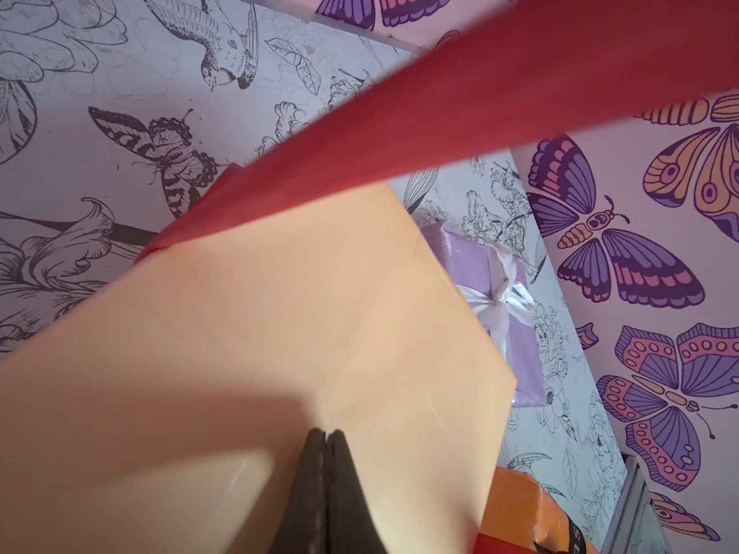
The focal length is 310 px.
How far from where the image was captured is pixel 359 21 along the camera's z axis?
416mm

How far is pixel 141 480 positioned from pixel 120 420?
1.4 centimetres

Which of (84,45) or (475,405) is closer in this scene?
(475,405)

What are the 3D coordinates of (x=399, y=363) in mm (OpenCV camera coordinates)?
(10, 31, 121)

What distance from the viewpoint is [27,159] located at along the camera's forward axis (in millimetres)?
154

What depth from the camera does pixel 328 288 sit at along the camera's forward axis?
4.25 inches

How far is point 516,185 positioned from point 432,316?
0.528 m

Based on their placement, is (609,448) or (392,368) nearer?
(392,368)

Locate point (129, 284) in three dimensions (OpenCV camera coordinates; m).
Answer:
(-0.062, 0.002, 0.073)

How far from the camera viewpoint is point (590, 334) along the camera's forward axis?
62.3 cm

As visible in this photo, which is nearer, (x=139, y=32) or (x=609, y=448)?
(x=139, y=32)

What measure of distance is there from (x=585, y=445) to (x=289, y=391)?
581 mm

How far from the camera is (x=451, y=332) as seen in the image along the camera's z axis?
0.143 metres

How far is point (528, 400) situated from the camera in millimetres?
289

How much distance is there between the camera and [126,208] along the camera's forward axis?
0.597 feet

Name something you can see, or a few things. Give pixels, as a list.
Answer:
- red ribbon (450,111)

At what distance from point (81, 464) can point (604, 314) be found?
713 mm

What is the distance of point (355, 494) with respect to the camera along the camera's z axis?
0.071 metres
